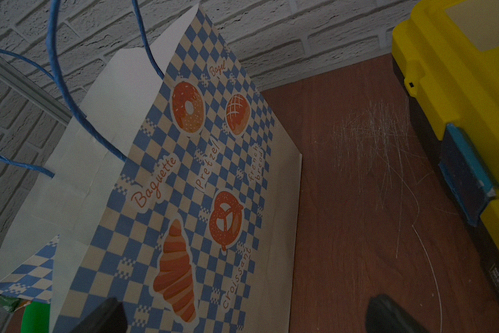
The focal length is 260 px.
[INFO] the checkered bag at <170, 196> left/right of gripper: left
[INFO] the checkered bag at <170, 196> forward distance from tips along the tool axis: 0.11 meters
